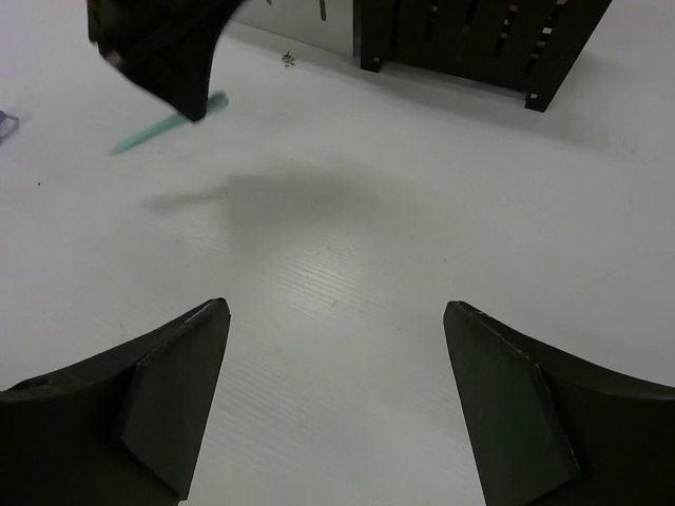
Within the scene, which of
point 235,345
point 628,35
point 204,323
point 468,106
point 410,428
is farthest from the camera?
point 628,35

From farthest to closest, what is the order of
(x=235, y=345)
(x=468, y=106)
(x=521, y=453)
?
(x=468, y=106)
(x=235, y=345)
(x=521, y=453)

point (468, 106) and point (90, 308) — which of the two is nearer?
point (90, 308)

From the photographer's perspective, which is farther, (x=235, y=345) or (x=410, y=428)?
(x=235, y=345)

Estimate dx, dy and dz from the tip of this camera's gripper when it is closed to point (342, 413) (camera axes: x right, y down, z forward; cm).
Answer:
(0.6, 9.6, 14.9)

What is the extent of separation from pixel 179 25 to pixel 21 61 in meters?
0.339

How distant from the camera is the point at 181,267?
0.349 metres

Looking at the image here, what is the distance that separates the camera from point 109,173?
389mm

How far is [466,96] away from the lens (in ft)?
1.340

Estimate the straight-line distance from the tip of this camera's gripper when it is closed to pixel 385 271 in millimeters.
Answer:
195

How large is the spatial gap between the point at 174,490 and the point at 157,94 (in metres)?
0.265

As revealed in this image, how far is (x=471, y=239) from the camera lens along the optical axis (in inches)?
13.69

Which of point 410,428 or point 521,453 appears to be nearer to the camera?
point 521,453

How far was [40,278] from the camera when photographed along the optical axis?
35.0 centimetres

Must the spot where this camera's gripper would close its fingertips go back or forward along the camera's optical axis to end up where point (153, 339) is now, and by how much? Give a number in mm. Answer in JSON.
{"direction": "back", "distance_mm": 46}

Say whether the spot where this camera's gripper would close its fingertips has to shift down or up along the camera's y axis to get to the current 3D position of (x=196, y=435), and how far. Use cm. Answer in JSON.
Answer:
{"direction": "down", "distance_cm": 3.2}

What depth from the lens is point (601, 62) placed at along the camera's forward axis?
42.0cm

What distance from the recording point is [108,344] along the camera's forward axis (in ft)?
1.065

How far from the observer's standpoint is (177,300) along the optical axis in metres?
0.337

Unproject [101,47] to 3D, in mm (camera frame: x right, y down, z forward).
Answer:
(-134, -117, 237)

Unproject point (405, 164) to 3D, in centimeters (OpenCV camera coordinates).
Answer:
(6.5, -7.9, 38.0)

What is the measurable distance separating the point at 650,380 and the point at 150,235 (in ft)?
1.344

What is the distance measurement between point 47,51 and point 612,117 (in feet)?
1.955

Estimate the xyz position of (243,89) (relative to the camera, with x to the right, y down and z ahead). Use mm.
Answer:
(-93, -166, 424)

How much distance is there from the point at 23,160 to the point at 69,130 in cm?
5.1

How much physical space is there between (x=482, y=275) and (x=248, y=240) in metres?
0.196

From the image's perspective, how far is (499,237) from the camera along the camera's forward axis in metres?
0.348
